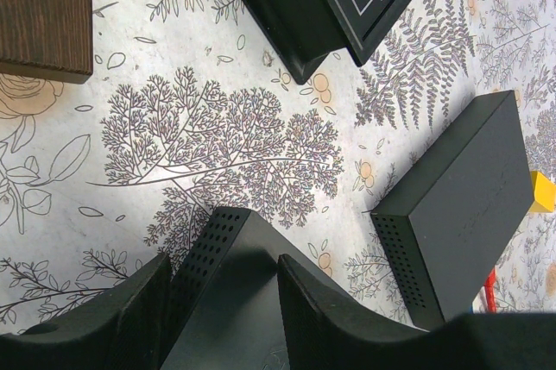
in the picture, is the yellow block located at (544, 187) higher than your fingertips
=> yes
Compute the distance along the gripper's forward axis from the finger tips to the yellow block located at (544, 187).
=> 0.139m
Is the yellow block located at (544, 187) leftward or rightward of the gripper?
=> right
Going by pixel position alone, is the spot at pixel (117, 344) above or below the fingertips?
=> below
